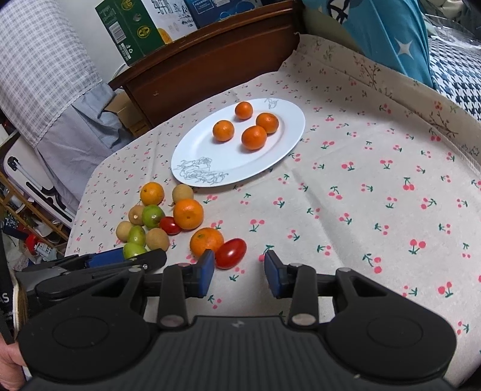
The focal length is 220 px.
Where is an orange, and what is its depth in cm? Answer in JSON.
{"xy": [206, 238], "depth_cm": 19.5}
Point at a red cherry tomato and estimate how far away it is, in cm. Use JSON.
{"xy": [167, 224], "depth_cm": 24.0}
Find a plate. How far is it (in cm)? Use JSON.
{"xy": [203, 162], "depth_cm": 31.2}
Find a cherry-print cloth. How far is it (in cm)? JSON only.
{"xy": [376, 192], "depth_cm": 18.1}
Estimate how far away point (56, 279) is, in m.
0.13
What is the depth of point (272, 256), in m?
0.13
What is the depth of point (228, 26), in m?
0.36
